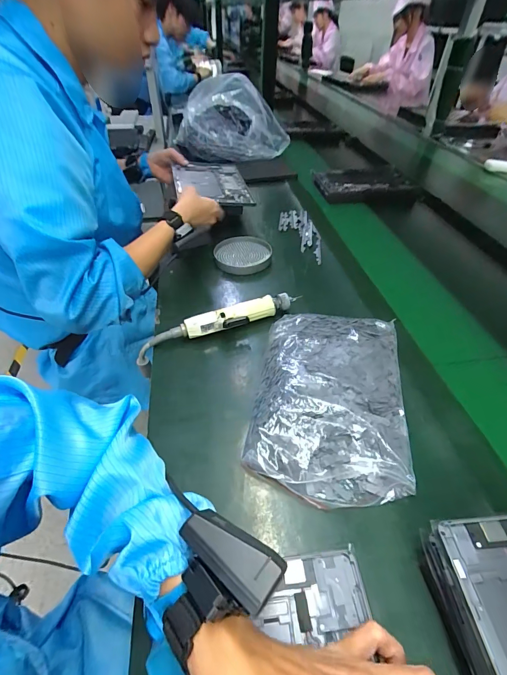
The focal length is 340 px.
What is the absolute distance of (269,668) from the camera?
0.650 feet

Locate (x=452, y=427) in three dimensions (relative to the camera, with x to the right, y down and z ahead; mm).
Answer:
(240, 108, 409)

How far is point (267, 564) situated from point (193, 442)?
207 millimetres

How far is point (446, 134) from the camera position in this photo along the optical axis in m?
1.42

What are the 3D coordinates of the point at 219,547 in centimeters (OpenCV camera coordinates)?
(-2.2, 13.6, 21.8)

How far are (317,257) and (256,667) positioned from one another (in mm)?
625

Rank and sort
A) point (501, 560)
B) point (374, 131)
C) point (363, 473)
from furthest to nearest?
point (374, 131)
point (363, 473)
point (501, 560)

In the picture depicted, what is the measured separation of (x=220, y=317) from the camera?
1.676 feet

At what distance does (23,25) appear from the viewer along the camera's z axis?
0.47m

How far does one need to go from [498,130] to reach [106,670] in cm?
215.9

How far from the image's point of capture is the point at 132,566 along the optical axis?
0.23m

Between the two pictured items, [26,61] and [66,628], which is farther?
[26,61]

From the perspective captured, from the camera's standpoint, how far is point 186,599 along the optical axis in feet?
0.70

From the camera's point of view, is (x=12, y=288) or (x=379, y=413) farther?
(x=12, y=288)

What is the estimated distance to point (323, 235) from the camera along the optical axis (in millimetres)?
756

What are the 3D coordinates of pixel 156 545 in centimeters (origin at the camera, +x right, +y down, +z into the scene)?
(-6.6, 14.2, 23.1)

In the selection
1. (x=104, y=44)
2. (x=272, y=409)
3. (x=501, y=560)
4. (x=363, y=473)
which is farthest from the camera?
(x=104, y=44)

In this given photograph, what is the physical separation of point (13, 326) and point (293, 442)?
2.130 feet

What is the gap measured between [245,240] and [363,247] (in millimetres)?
295

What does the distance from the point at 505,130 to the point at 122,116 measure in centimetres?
181.4

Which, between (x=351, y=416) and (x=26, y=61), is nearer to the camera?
(x=351, y=416)

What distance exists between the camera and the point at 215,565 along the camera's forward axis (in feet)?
0.70

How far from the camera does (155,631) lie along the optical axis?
227 millimetres
